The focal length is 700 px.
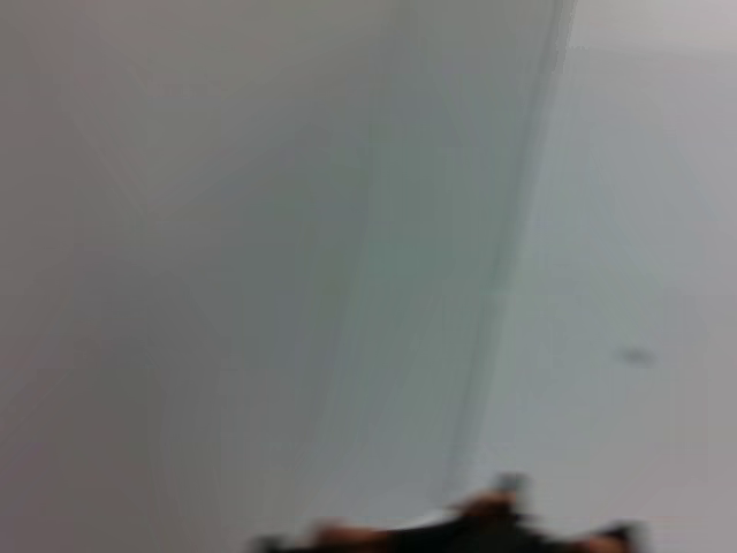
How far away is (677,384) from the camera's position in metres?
0.922

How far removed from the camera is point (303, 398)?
70.0cm

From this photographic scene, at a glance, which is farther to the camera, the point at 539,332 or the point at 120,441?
the point at 539,332

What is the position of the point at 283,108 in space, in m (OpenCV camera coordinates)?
(-0.065, -0.145, 0.597)

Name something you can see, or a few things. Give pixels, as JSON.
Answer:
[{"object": "bag", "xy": [461, 533]}]

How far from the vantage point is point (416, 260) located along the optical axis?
80.5 cm

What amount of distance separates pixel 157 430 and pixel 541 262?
0.639 metres

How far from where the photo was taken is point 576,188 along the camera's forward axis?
991 mm

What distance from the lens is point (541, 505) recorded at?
100.2 cm

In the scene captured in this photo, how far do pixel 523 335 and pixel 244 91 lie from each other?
2.036ft

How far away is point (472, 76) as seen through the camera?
816 millimetres

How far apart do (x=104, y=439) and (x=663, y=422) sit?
0.715 meters

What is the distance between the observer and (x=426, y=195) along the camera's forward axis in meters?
0.795

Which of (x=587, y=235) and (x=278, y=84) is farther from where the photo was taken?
(x=587, y=235)

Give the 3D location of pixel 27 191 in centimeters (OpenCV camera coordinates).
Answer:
(-21.2, -5.6, 45.0)

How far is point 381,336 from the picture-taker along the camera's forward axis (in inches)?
30.83

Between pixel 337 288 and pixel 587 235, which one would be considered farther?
pixel 587 235

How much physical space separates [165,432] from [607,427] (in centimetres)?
63.6
